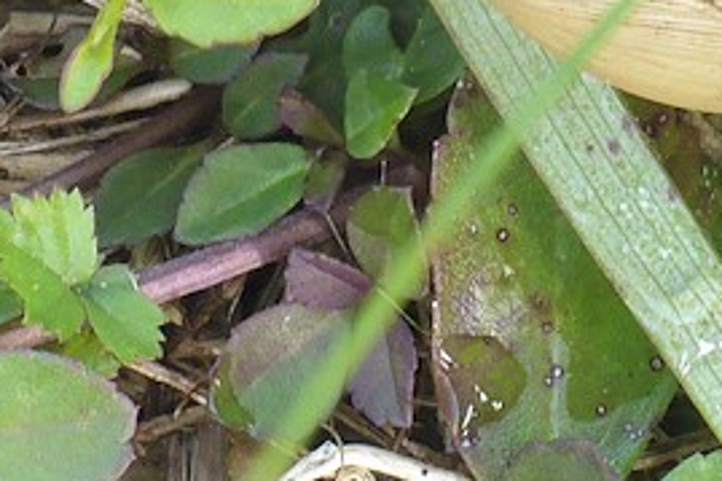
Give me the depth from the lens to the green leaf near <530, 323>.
approximately 0.149 meters
